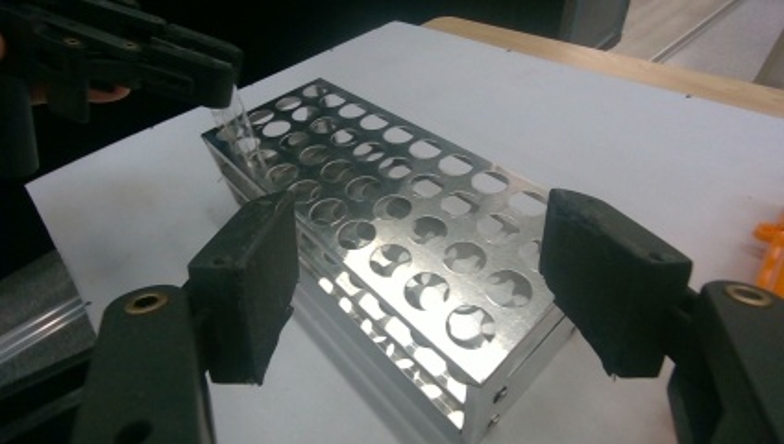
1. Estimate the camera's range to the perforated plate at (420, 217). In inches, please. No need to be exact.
About 8 inches.
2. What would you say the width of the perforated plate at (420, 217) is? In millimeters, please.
About 101 millimeters.
